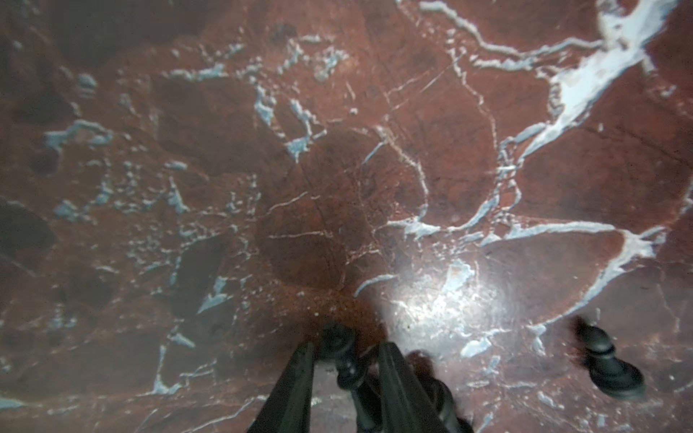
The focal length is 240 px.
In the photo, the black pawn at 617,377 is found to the right of the gripper.
